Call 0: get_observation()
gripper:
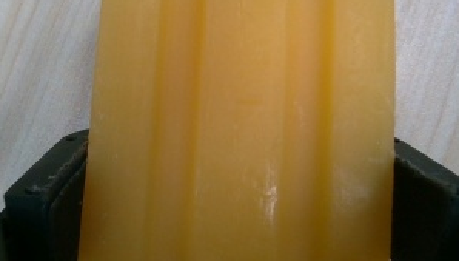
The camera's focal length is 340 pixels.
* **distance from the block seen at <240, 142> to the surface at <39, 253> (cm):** 4.5
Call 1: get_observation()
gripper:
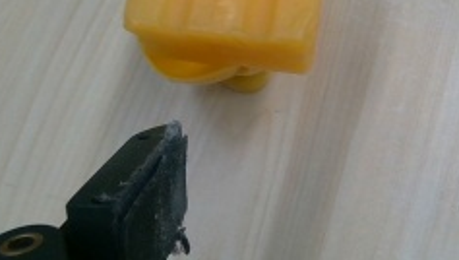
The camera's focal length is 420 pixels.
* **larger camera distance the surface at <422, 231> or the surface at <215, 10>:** surface at <422, 231>
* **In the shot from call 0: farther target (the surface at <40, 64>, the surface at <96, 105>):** surface at <40, 64>
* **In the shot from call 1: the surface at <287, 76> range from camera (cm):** 23.2
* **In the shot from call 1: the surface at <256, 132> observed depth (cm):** 22.7
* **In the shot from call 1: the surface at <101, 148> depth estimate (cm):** 24.4
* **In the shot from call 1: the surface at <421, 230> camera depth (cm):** 19.6
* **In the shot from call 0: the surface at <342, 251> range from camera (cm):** 6.9
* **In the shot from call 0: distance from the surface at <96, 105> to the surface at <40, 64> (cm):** 5.5
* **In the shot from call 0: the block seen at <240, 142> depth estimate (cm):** 6.7
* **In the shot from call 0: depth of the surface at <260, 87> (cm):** 7.5
